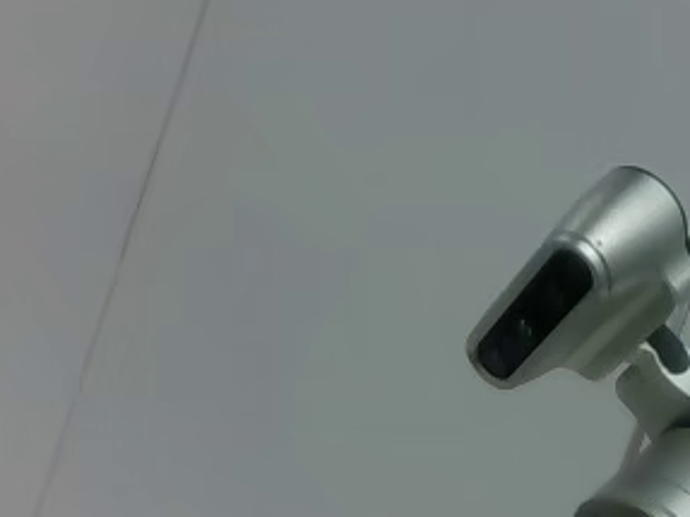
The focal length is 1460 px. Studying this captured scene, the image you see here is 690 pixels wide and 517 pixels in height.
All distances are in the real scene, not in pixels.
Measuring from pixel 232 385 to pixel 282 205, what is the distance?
0.118 meters

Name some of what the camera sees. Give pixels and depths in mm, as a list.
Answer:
- pale panelled wall (219,150): 947 mm

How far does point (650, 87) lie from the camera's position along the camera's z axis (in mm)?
854

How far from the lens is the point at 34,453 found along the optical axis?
3.179ft

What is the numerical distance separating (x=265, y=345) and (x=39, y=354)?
0.163 meters

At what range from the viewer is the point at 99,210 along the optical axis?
97.3 cm

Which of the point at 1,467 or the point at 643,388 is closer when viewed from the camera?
the point at 643,388

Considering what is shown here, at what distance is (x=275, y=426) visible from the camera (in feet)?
2.985

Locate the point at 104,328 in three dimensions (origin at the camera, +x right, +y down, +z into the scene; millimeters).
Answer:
(-157, 46, 961)

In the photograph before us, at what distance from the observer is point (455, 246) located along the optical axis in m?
0.883

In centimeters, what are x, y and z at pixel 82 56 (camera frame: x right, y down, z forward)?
(-17.3, -13.3, 99.1)

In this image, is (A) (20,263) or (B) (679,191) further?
(A) (20,263)

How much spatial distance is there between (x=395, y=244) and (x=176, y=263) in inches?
5.86

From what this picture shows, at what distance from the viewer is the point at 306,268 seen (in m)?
0.916

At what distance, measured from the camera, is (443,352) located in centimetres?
87.7

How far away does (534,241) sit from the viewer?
867 mm

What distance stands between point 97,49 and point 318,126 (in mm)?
169

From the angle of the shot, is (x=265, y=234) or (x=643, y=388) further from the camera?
(x=265, y=234)
